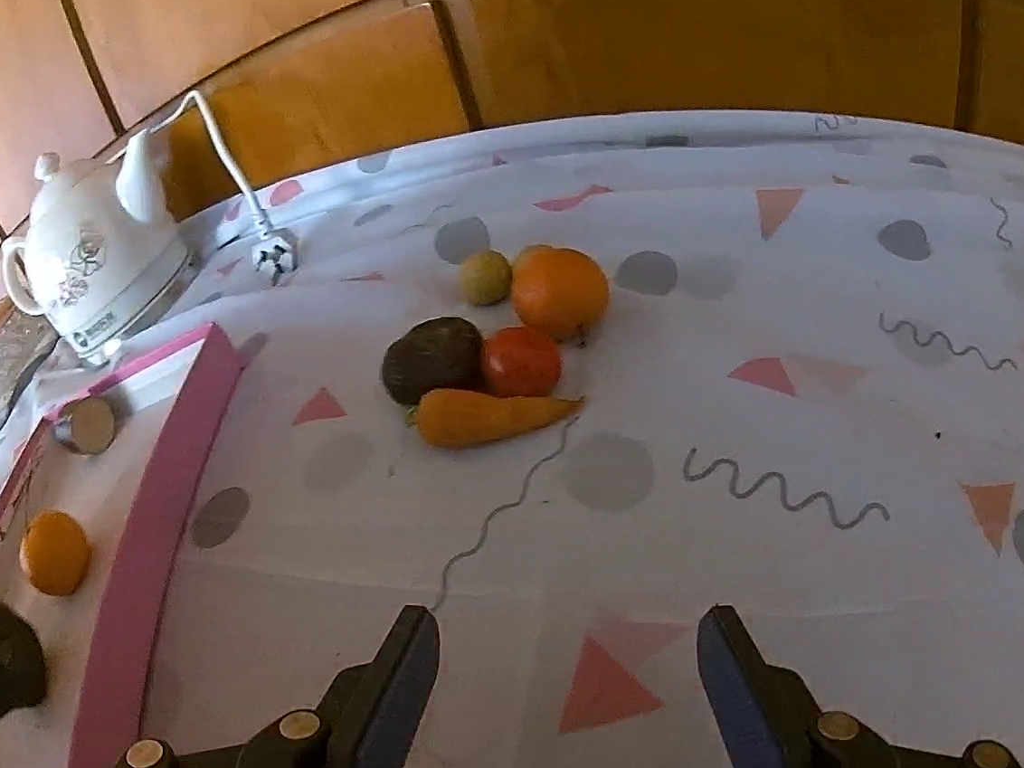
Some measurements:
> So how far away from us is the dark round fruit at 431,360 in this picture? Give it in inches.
8.1 inches
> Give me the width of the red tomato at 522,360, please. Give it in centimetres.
3.0 centimetres
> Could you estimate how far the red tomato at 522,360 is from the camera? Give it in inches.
7.9 inches
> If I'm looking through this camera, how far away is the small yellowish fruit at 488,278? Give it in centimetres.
24.7 centimetres
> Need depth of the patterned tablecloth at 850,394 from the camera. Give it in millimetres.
187 millimetres
